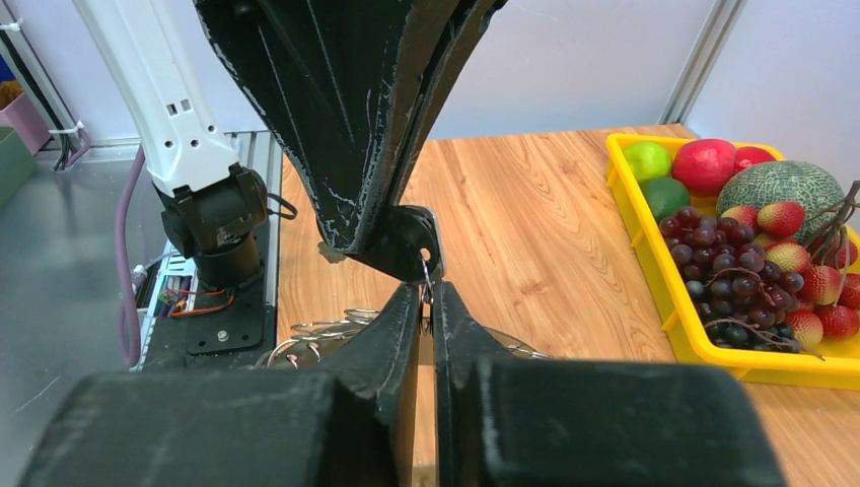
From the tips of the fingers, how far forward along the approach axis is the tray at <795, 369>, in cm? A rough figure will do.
Around 7 cm to go.
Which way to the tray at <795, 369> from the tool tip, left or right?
Right, judging by the image.
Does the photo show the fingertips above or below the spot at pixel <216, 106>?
In the photo, the fingertips are below the spot at pixel <216, 106>.
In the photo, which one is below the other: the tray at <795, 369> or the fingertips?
In the photo, the tray at <795, 369> is below the fingertips.
